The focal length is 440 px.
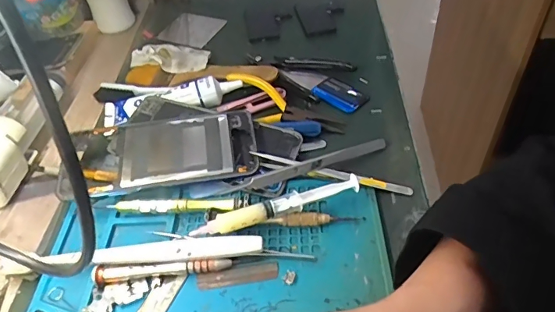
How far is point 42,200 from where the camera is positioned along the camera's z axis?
382 millimetres

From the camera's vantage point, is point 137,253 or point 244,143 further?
point 244,143

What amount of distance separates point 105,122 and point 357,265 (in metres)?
0.281

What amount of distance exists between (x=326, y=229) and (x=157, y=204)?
132mm

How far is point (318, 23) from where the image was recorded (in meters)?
0.539

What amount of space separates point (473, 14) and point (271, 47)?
52.6 cm

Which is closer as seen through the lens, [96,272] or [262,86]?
[96,272]

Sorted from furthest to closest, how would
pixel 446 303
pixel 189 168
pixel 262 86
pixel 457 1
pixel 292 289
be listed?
pixel 457 1 > pixel 262 86 > pixel 189 168 > pixel 292 289 > pixel 446 303

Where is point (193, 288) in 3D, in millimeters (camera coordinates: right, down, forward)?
(-58, 93, 309)

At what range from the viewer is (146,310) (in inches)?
11.80

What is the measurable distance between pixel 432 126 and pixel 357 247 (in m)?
1.240

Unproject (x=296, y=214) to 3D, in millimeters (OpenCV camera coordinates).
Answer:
(14, 44, 331)

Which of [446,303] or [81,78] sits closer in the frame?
[446,303]

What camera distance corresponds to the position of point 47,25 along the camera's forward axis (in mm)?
512

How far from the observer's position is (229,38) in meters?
0.538

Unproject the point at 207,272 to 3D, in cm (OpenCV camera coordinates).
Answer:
(-4.9, 8.3, 31.3)

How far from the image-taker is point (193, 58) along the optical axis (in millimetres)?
489

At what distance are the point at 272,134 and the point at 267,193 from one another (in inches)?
2.61

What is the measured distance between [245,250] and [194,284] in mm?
42

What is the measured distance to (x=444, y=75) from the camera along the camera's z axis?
1.183 metres

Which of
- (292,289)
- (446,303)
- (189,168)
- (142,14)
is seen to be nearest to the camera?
(446,303)

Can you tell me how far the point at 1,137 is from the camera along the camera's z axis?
1.209ft

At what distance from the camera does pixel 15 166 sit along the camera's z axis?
37.6 cm
